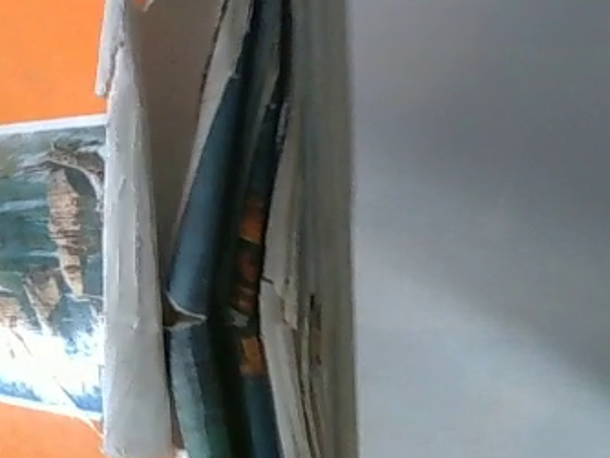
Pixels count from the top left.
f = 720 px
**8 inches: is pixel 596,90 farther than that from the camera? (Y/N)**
Y

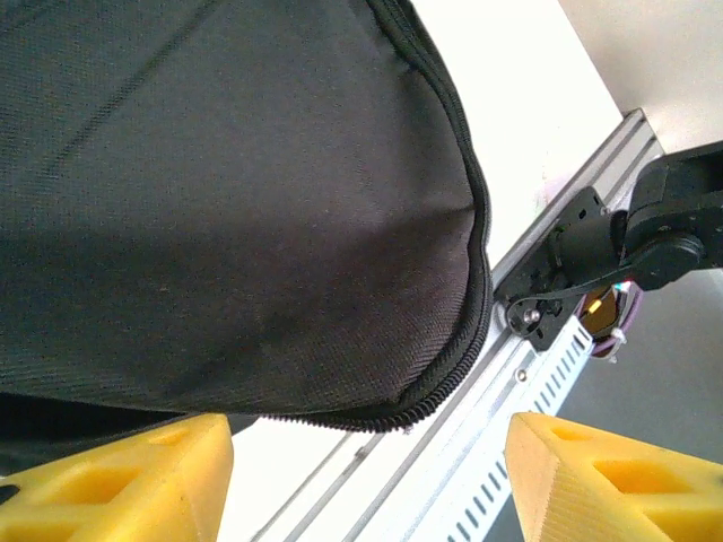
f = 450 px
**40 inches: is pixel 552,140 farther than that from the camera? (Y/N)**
N

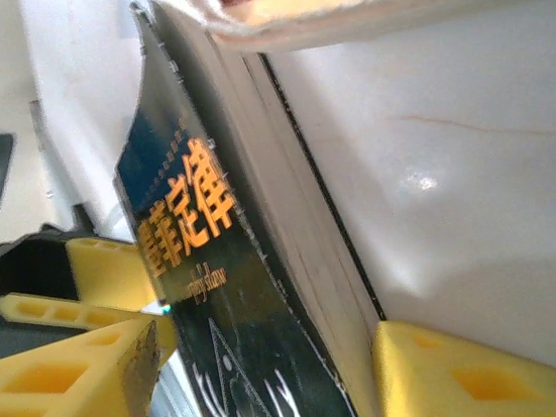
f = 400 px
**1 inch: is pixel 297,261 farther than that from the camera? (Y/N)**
Y

